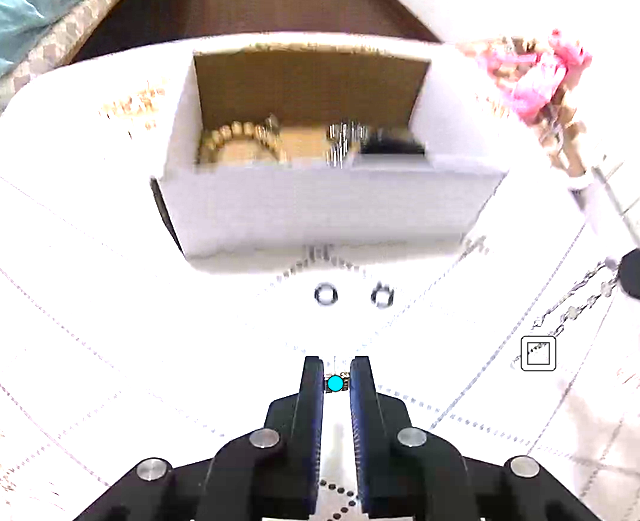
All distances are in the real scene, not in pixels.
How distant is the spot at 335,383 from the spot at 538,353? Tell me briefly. ~0.148m
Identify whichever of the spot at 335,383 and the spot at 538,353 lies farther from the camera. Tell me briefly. The spot at 538,353.
